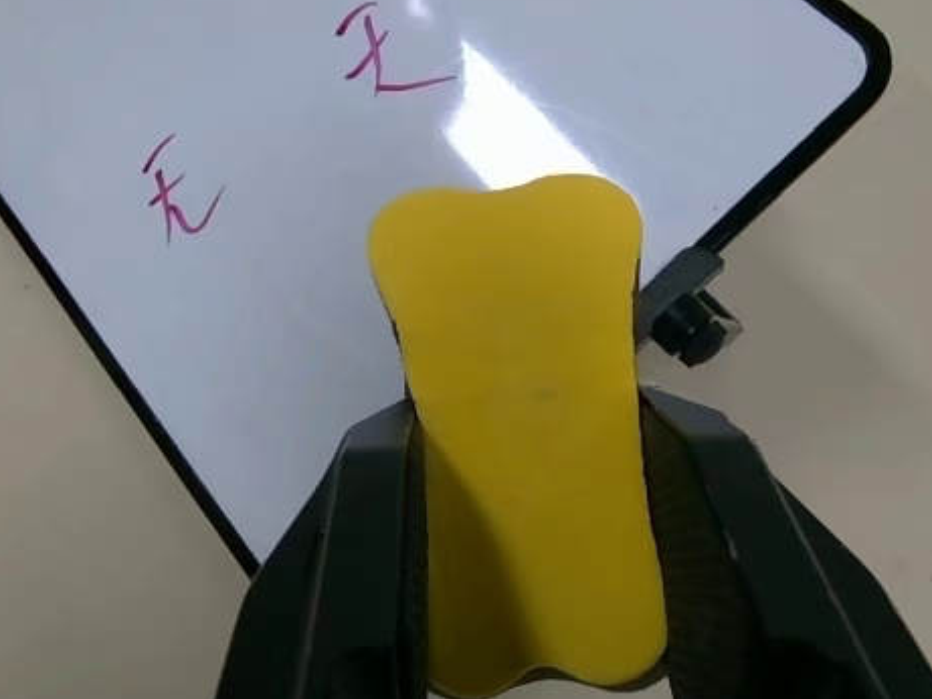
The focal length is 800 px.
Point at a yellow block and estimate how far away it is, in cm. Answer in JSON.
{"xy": [508, 285], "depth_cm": 9.8}
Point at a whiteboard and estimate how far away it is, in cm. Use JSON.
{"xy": [189, 71], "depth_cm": 23.6}
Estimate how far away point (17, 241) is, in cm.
24.8
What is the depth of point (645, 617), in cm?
8.8
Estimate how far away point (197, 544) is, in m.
0.217
